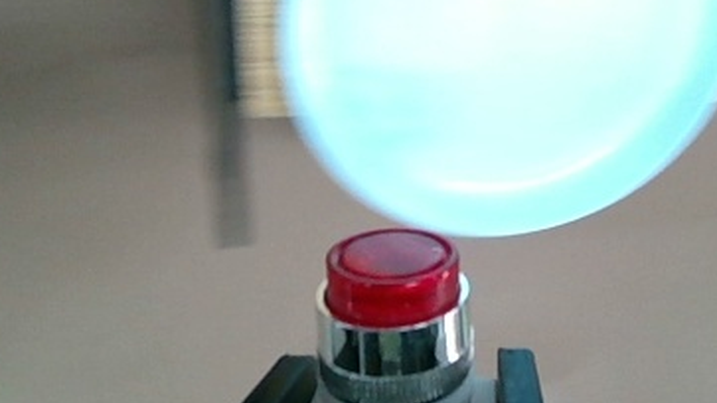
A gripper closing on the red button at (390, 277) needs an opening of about 2.2 centimeters.
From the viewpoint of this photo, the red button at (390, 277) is 12.3 centimeters away.
